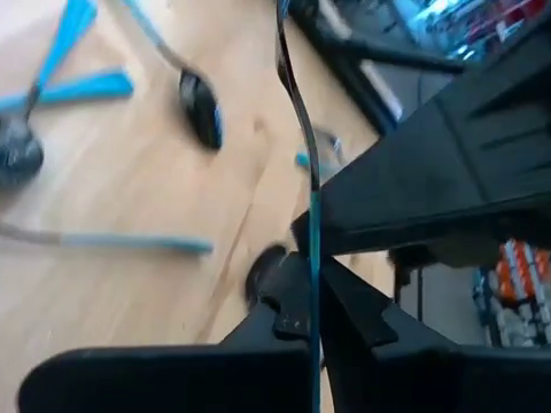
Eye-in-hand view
The estimated depth of the surface at (0, 215) from the camera is 17.8 cm.
Comparing how far the surface at (209, 70) and the surface at (455, 108) are from the camera, the farther is the surface at (209, 70).
Judging by eye, the surface at (521, 195) is 8.3 cm from the camera.
